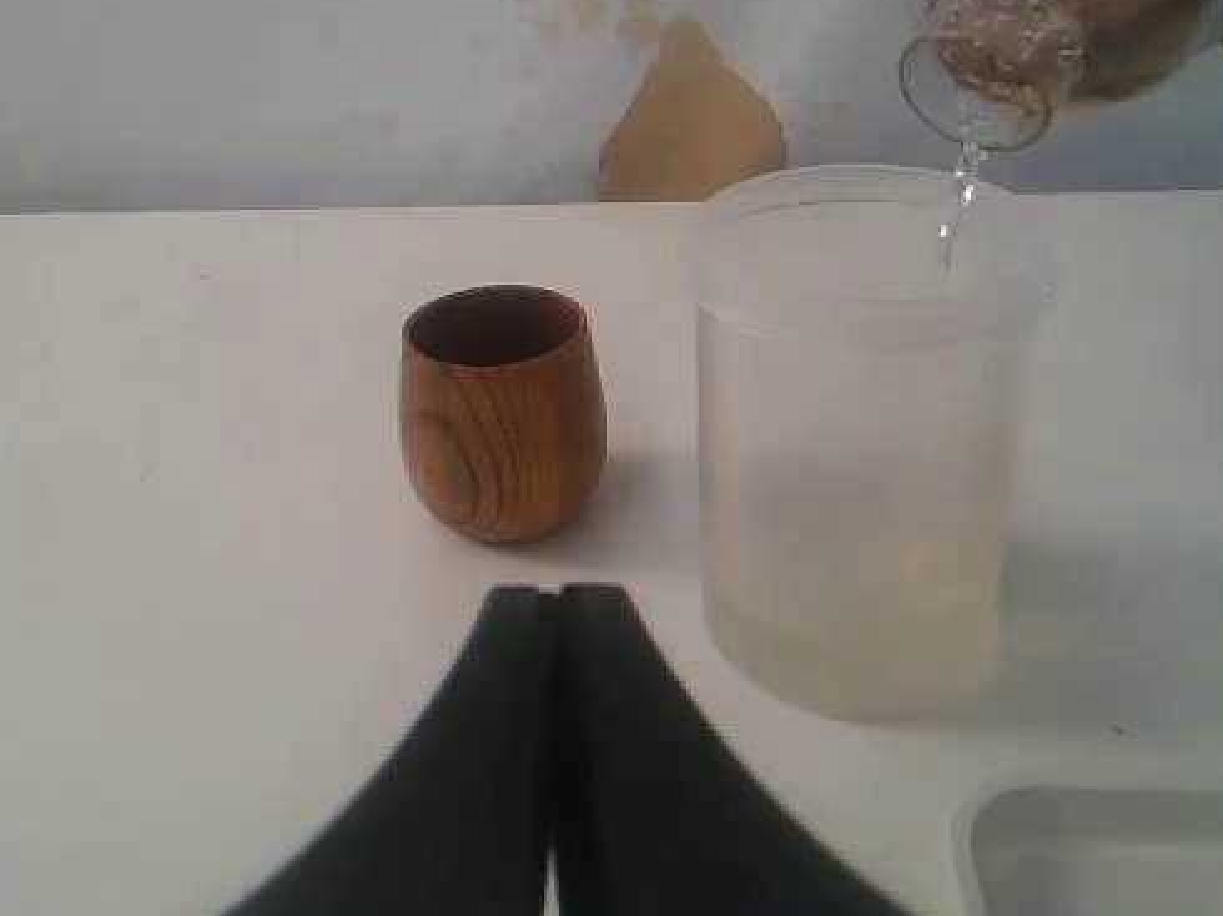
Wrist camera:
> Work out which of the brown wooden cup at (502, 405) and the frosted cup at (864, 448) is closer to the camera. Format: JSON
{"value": "frosted cup"}
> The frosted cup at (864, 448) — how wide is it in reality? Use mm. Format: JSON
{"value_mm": 85}
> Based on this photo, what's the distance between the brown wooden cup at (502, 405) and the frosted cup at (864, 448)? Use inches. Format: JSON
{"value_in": 5}
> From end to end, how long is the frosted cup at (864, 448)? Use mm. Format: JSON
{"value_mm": 164}
